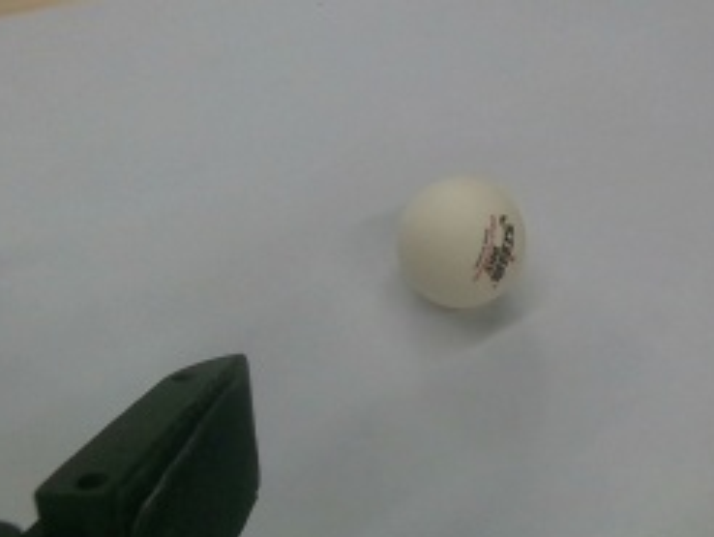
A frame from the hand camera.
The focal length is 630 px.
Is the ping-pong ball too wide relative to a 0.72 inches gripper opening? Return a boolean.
True
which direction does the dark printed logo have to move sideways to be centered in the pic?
Left
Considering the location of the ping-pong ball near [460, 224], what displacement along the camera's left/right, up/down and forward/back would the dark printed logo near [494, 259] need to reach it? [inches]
Left 0.4 inches, then up 0.4 inches, then back 0.1 inches
